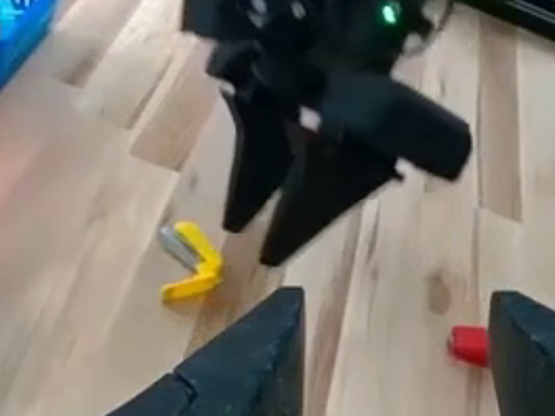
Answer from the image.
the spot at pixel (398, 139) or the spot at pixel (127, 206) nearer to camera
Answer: The spot at pixel (398, 139)
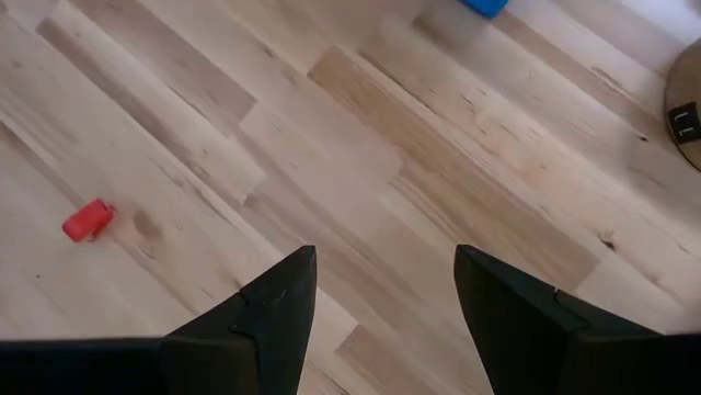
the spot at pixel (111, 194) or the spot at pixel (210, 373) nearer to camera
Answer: The spot at pixel (210, 373)
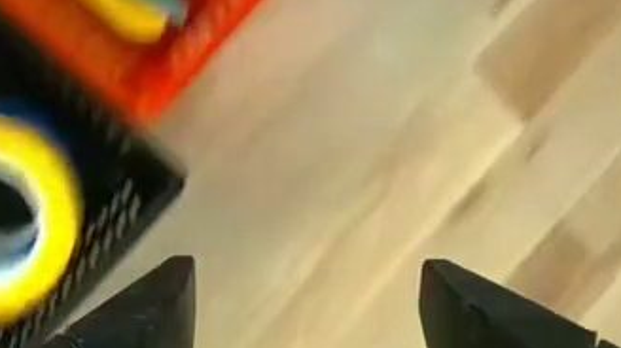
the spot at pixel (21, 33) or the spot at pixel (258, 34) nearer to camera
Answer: The spot at pixel (21, 33)
